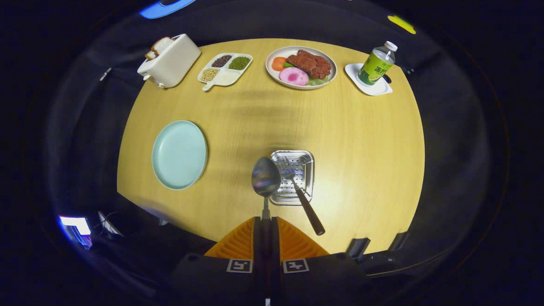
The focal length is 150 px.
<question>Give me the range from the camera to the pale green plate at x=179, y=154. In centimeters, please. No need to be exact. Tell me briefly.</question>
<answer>The distance between the lens and the pale green plate at x=179, y=154 is 37 cm.</answer>
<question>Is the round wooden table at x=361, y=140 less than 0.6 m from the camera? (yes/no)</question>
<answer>Yes</answer>
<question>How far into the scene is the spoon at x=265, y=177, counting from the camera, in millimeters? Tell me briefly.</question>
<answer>From where the picture was taken, the spoon at x=265, y=177 is about 160 mm away.</answer>
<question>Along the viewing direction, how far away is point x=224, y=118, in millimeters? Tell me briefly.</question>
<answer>Point x=224, y=118 sits 375 mm from the camera.</answer>
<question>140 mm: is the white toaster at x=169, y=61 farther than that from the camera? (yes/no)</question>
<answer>Yes</answer>
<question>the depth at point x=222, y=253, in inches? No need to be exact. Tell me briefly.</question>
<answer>Looking through the camera, point x=222, y=253 is about 3 in away.</answer>
